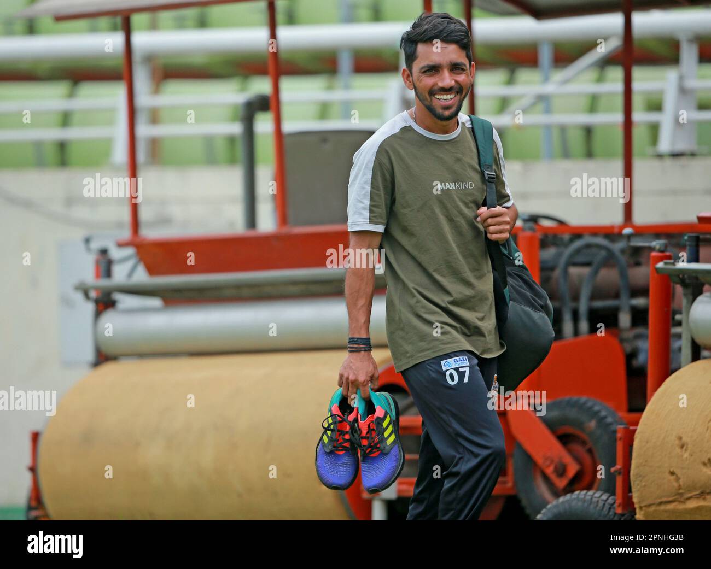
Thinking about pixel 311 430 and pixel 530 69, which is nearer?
pixel 311 430

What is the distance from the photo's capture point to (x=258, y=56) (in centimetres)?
2525

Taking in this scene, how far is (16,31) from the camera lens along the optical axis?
2620cm

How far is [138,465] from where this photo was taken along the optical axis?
43.6 ft

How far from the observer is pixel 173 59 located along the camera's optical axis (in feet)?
80.5

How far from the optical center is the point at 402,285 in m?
8.35

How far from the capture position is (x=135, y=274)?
65.7ft

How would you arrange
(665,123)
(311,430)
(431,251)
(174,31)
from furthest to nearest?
(174,31)
(665,123)
(311,430)
(431,251)

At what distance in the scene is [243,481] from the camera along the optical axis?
12.6 m

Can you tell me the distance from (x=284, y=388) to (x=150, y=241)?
1.78 metres

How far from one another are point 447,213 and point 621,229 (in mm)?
4177

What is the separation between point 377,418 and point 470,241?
68cm

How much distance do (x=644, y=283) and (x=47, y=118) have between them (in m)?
12.9

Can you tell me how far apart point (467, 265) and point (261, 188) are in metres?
12.2

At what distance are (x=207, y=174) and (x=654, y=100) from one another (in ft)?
14.7

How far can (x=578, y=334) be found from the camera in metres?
13.0

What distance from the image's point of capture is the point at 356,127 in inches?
653

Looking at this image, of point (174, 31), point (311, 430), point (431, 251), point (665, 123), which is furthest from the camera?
point (174, 31)

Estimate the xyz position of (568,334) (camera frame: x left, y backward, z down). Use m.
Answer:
(-1.06, -12.55, 0.25)

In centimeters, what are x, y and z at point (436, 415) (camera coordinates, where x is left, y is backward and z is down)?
(-27, -825, 43)

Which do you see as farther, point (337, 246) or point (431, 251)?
point (337, 246)

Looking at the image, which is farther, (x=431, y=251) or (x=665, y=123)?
(x=665, y=123)
